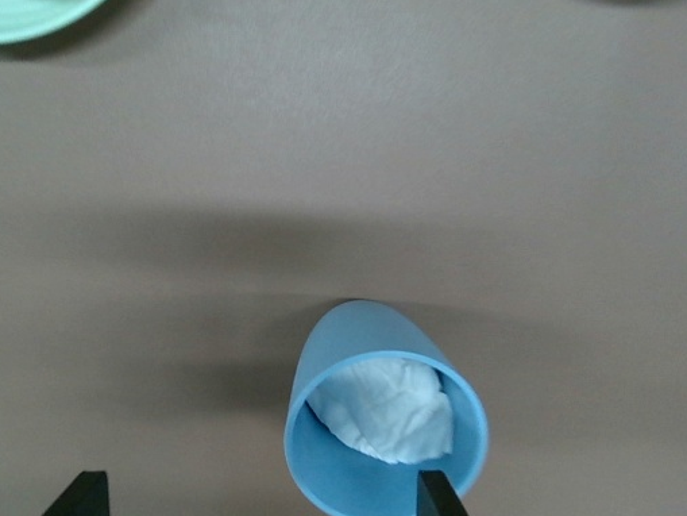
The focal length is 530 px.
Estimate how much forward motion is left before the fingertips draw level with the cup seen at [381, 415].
roughly 3 inches

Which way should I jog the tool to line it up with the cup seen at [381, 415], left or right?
right

